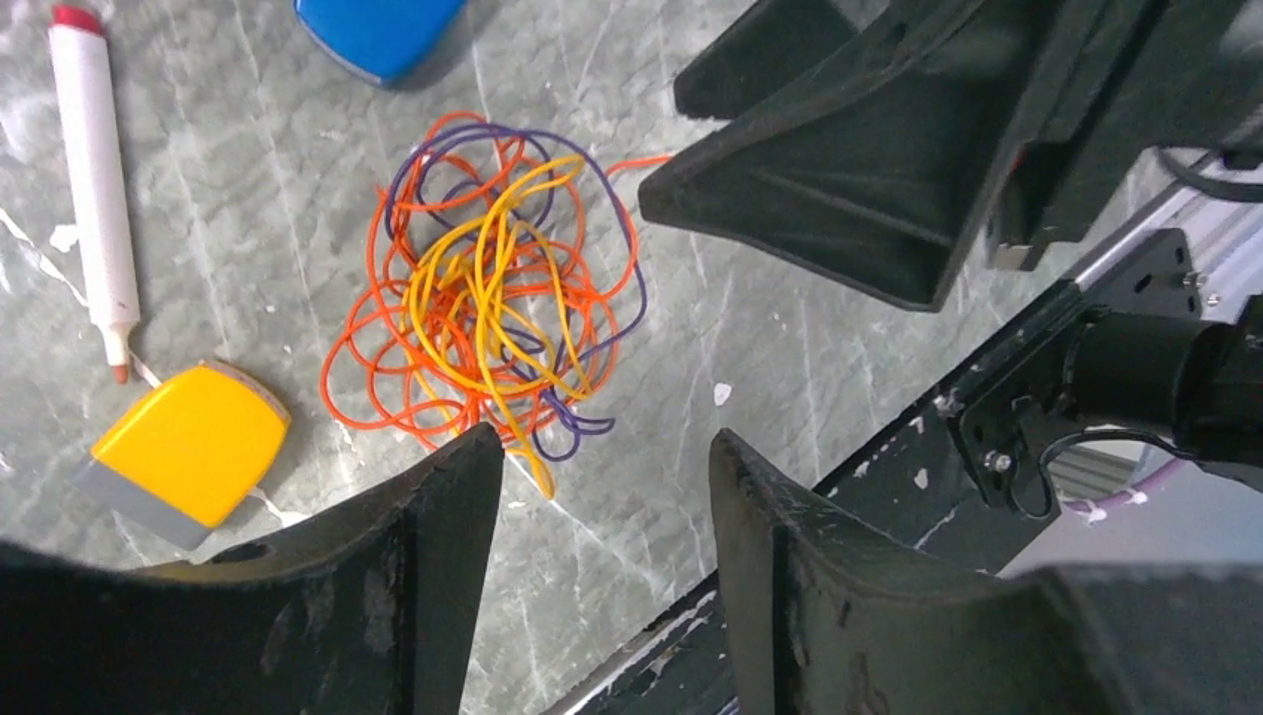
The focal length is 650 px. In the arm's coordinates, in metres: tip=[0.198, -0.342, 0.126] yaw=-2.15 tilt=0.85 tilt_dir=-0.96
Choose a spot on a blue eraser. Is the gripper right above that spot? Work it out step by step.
Blue eraser: pixel (379, 36)
Going straight down, the gripper lands at: (504, 373)
Gap right in the image ≈ -0.044 m
Gap up in the image ≈ 0.113 m
Image right, in the arm's axes = (cos(yaw), sin(yaw)) = (cos(-2.15), sin(-2.15)) = (-0.547, -0.837)
Image up, in the arm's axes = (-sin(yaw), cos(yaw)) = (0.837, -0.547)
Move = gap right × image right + gap up × image up = -0.044 × (-0.547, -0.837) + 0.113 × (0.837, -0.547) = (0.119, -0.025) m
New position = tip + move = (0.198, -0.342) + (0.119, -0.025) = (0.317, -0.367) m
Length of the move = √(0.119² + (-0.025)²) = 0.122 m
Lined up (within 0.02 m)? 0.122 ≥ 0.02, so no
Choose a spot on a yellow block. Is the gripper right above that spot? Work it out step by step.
Yellow block: pixel (191, 446)
Going straight down, the gripper lands at: (504, 373)
Gap right in the image ≈ -0.104 m
Gap up in the image ≈ -0.017 m
Image right, in the arm's axes = (cos(yaw), sin(yaw)) = (cos(-2.15), sin(-2.15)) = (-0.547, -0.837)
Image up, in the arm's axes = (-sin(yaw), cos(yaw)) = (0.837, -0.547)
Move = gap right × image right + gap up × image up = -0.104 × (-0.547, -0.837) + (-0.017) × (0.837, -0.547) = (0.043, 0.096) m
New position = tip + move = (0.198, -0.342) + (0.043, 0.096) = (0.241, -0.246) m
Length of the move = √(0.043² + 0.096²) = 0.105 m
Lined up (within 0.02 m)? 0.105 ≥ 0.02, so no
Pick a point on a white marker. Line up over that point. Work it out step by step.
White marker: pixel (76, 37)
Going straight down, the gripper lands at: (504, 373)
Gap right in the image ≈ -0.126 m
Gap up in the image ≈ 0.105 m
Image right, in the arm's axes = (cos(yaw), sin(yaw)) = (cos(-2.15), sin(-2.15)) = (-0.547, -0.837)
Image up, in the arm's axes = (-sin(yaw), cos(yaw)) = (0.837, -0.547)
Move = gap right × image right + gap up × image up = -0.126 × (-0.547, -0.837) + 0.105 × (0.837, -0.547) = (0.157, 0.048) m
New position = tip + move = (0.198, -0.342) + (0.157, 0.048) = (0.355, -0.294) m
Length of the move = √(0.157² + 0.048²) = 0.164 m
Lined up already (within 0.02 m)? 0.164 ≥ 0.02, so no
